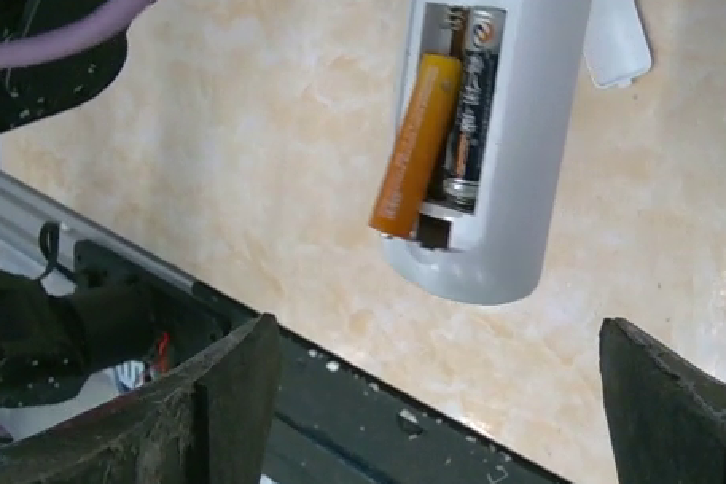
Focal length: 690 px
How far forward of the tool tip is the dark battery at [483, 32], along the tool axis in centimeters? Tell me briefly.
5.1 centimeters forward.
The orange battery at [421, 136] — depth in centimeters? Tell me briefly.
Around 15.5 centimeters.
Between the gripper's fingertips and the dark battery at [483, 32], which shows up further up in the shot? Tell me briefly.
In the shot, the dark battery at [483, 32] appears further up.
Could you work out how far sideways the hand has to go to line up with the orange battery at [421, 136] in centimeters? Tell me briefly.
Estimate: 0.4 centimeters to the left.
